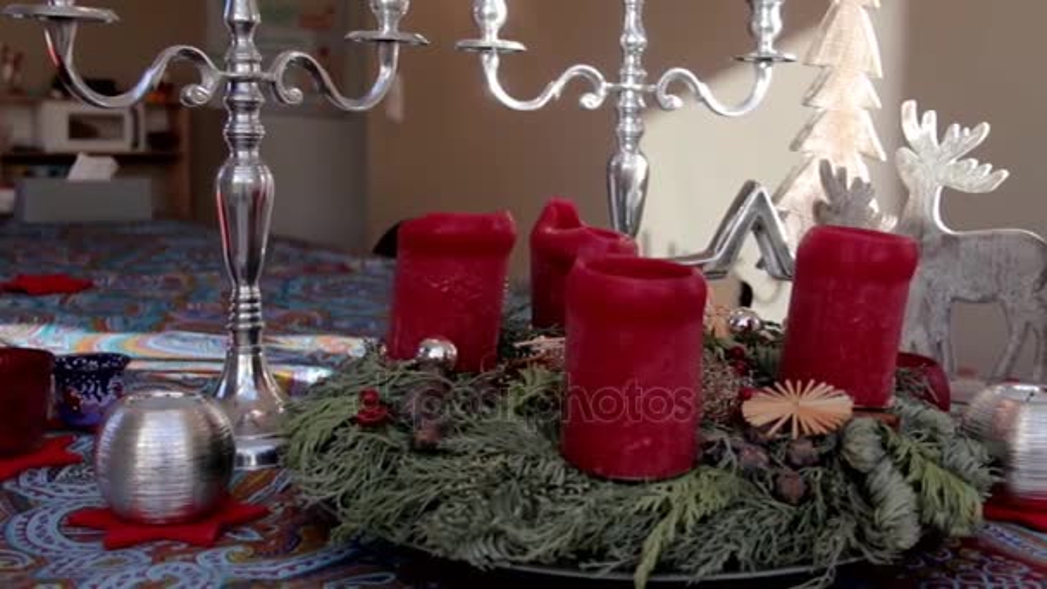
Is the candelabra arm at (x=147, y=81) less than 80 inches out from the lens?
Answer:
yes
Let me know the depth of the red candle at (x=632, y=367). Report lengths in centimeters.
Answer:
around 75.9 centimeters
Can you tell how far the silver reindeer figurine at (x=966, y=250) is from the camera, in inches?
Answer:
around 44.8 inches
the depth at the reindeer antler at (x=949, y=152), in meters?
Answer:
around 1.128 meters
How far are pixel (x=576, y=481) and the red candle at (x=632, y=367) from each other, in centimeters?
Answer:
around 5.9 centimeters
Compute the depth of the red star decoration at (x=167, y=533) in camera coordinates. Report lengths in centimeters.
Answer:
around 82.2 centimeters
